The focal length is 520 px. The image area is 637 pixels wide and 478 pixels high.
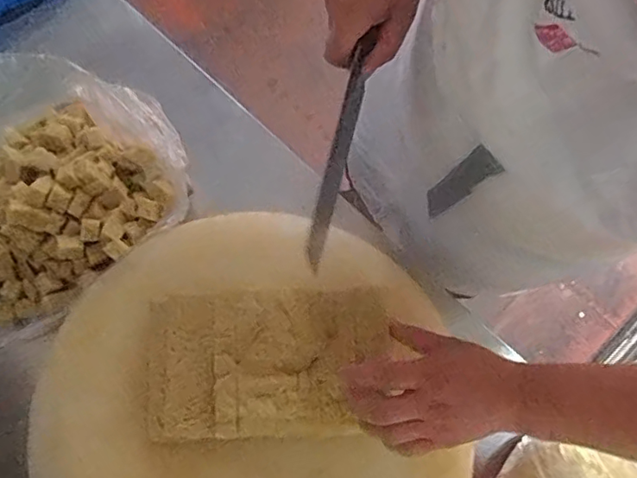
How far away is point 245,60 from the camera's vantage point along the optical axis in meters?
1.652

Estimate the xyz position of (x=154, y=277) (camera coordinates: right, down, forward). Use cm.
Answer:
(-18.3, 4.4, 58.0)

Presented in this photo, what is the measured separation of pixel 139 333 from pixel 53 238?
152 millimetres

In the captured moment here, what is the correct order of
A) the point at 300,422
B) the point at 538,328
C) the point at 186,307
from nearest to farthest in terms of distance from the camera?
1. the point at 300,422
2. the point at 186,307
3. the point at 538,328

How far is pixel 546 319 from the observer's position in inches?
56.56

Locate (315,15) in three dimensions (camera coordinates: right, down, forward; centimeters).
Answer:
(-0.9, -69.4, 169.2)

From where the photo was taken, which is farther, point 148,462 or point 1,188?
point 1,188

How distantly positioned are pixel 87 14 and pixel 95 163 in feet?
0.910

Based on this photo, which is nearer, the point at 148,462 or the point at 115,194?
the point at 148,462

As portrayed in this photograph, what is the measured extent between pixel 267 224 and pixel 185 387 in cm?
20.3

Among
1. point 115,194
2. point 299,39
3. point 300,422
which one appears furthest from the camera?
point 299,39

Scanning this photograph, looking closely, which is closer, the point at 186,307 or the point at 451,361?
the point at 451,361

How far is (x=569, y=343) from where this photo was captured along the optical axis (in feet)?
4.654

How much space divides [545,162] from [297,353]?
289 millimetres

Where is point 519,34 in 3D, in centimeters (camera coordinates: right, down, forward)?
(11.9, -12.1, 32.0)

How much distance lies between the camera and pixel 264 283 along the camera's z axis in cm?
55.8

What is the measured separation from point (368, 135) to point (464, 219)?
7.62 inches

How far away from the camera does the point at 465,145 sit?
0.493m

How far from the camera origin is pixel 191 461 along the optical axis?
551 millimetres

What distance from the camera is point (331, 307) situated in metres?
0.530

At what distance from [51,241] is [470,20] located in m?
0.500

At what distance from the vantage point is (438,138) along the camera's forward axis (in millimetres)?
552

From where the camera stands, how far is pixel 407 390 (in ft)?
1.485
